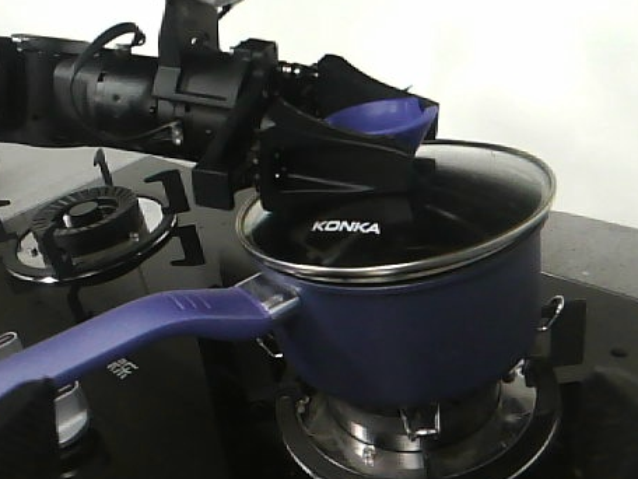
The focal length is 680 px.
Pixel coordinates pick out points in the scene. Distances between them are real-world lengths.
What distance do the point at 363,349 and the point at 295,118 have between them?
11.7 centimetres

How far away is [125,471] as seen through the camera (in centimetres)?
43.7

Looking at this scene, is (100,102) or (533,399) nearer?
(100,102)

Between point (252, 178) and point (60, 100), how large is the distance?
12.0cm

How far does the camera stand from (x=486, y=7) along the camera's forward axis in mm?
578

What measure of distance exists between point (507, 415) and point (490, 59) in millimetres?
325

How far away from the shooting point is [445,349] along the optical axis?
1.097ft

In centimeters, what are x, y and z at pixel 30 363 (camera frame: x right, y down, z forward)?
(-11.6, 5.0, 27.7)

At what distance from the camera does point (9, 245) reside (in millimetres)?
737

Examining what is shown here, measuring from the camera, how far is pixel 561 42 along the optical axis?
54.7cm

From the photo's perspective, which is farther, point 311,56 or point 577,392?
point 311,56

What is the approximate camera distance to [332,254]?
323mm

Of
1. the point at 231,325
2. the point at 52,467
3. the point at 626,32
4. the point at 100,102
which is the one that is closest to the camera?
the point at 52,467

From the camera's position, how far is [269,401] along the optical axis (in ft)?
1.54

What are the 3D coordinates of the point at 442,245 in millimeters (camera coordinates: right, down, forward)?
(57, 3, 316)

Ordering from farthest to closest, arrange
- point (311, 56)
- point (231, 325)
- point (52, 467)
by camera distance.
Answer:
point (311, 56) > point (231, 325) > point (52, 467)

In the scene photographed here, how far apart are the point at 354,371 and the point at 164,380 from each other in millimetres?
214

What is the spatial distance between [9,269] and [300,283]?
1.534ft

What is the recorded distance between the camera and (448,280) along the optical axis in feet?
1.03

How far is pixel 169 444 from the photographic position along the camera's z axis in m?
0.45

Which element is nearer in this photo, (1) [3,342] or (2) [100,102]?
(2) [100,102]

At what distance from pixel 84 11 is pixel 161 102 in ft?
2.49

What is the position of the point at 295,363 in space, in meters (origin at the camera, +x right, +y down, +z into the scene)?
(-0.013, 0.068, 0.376)
